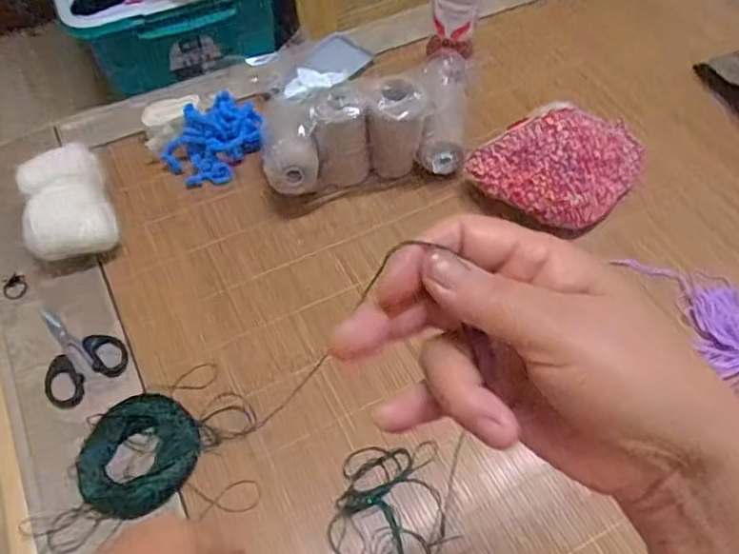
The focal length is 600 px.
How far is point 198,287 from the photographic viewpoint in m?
0.628

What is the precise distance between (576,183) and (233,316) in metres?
0.376

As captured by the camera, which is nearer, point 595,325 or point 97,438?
point 595,325

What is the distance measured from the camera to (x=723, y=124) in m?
0.744

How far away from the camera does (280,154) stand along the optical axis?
2.009 ft

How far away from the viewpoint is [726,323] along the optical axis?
56.1 cm

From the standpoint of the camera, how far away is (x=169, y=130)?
0.709 metres

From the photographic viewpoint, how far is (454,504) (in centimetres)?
50.1

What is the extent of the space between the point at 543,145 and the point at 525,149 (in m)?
0.019

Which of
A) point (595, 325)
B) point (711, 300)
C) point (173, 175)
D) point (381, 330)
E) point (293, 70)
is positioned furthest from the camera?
point (293, 70)

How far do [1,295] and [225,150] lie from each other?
0.285m

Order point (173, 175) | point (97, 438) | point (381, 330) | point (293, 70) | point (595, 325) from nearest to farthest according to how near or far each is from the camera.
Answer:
1. point (595, 325)
2. point (381, 330)
3. point (97, 438)
4. point (173, 175)
5. point (293, 70)

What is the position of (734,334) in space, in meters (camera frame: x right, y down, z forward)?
(0.336, 0.053, 0.552)

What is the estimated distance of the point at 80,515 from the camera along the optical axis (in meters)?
0.499

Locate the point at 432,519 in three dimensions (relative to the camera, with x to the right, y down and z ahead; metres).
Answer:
(0.052, 0.200, 0.494)

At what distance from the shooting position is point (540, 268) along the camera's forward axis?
0.732 ft

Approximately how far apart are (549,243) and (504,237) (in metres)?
0.017

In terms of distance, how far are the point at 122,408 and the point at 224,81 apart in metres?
0.459

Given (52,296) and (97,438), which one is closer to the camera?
(97,438)

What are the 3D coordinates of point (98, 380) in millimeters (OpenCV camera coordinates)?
(-255, 97, 565)

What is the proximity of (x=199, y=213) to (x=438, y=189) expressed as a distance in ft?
0.900

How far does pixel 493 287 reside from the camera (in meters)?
0.219

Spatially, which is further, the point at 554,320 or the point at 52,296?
the point at 52,296
